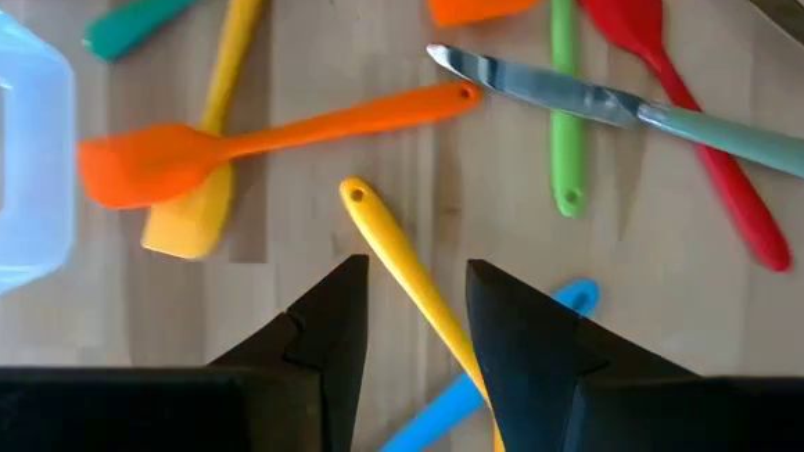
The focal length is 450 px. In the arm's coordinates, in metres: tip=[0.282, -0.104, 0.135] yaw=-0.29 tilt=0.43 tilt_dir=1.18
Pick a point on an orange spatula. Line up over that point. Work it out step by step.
Orange spatula: pixel (207, 147)
Spot straight below the gripper: (386, 262)
Offset right in the image: about -0.091 m
Offset up in the image: about 0.059 m
Image right, in the arm's axes = (cos(yaw), sin(yaw)) = (cos(-0.29), sin(-0.29)) = (0.958, -0.286)
Image up, in the arm's axes = (-sin(yaw), cos(yaw)) = (0.286, 0.958)
Move = offset right * image right + offset up * image up = -0.091 * (0.958, -0.286) + 0.059 * (0.286, 0.958) = (-0.070, 0.083) m
Target = tip + move = (0.282, -0.104) + (-0.070, 0.083) = (0.212, -0.021) m
Length of the move = sqrt((-0.070)^2 + 0.083^2) = 0.109 m
Already lined up (within 0.02 m)? 0.109 >= 0.02, so no
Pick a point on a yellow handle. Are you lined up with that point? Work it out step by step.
Yellow handle: pixel (408, 279)
Spot straight below the gripper: (386, 262)
Offset right in the image: about 0.011 m
Offset up in the image: about -0.009 m
Image right, in the arm's axes = (cos(yaw), sin(yaw)) = (cos(-0.29), sin(-0.29)) = (0.958, -0.286)
Image up, in the arm's axes = (-sin(yaw), cos(yaw)) = (0.286, 0.958)
Move = offset right * image right + offset up * image up = 0.011 * (0.958, -0.286) + (-0.009) * (0.286, 0.958) = (0.008, -0.012) m
Target = tip + move = (0.282, -0.104) + (0.008, -0.012) = (0.290, -0.116) m
Length of the move = sqrt(0.008^2 + (-0.012)^2) = 0.014 m
Lined up (within 0.02 m)? 0.014 < 0.02, so yes
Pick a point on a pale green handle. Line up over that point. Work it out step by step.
Pale green handle: pixel (727, 137)
Spot straight below the gripper: (386, 262)
Offset right in the image: about 0.178 m
Offset up in the image: about 0.062 m
Image right, in the arm's axes = (cos(yaw), sin(yaw)) = (cos(-0.29), sin(-0.29)) = (0.958, -0.286)
Image up, in the arm's axes = (-sin(yaw), cos(yaw)) = (0.286, 0.958)
Move = offset right * image right + offset up * image up = 0.178 * (0.958, -0.286) + 0.062 * (0.286, 0.958) = (0.188, 0.008) m
Target = tip + move = (0.282, -0.104) + (0.188, 0.008) = (0.470, -0.096) m
Length of the move = sqrt(0.188^2 + 0.008^2) = 0.188 m
Already lined up (within 0.02 m)? 0.188 >= 0.02, so no
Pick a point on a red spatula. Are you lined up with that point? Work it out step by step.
Red spatula: pixel (677, 92)
Spot straight below the gripper: (386, 262)
Offset right in the image: about 0.158 m
Offset up in the image: about 0.090 m
Image right, in the arm's axes = (cos(yaw), sin(yaw)) = (cos(-0.29), sin(-0.29)) = (0.958, -0.286)
Image up, in the arm's axes = (-sin(yaw), cos(yaw)) = (0.286, 0.958)
Move = offset right * image right + offset up * image up = 0.158 * (0.958, -0.286) + 0.090 * (0.286, 0.958) = (0.177, 0.041) m
Target = tip + move = (0.282, -0.104) + (0.177, 0.041) = (0.459, -0.063) m
Length of the move = sqrt(0.177^2 + 0.041^2) = 0.182 m
Lined up (within 0.02 m)? 0.182 >= 0.02, so no
